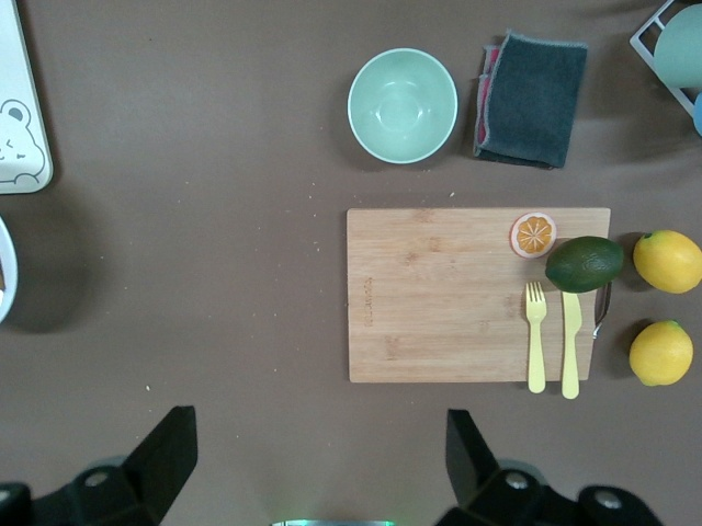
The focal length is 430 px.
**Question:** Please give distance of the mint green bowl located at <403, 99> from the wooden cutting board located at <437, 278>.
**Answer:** Around 22.5 centimetres.

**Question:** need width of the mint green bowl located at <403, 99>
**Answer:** Around 11.9 centimetres.

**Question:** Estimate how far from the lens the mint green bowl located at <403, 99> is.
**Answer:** Around 49.7 centimetres.

